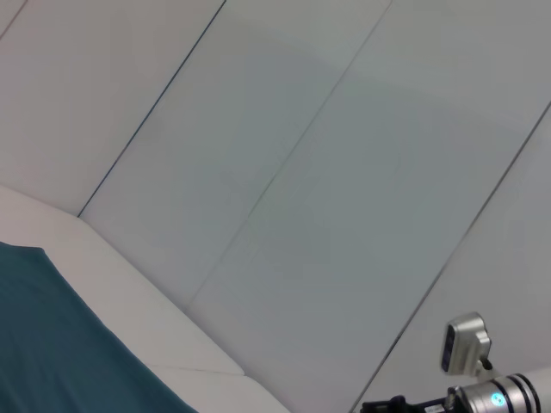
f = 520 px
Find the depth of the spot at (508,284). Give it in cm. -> approx. 86.5 cm
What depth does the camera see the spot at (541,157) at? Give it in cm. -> approx. 90.3 cm
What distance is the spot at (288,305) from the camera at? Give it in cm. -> approx. 100.1 cm
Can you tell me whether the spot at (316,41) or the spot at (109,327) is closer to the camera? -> the spot at (109,327)
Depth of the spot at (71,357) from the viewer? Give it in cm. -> approx. 57.1 cm
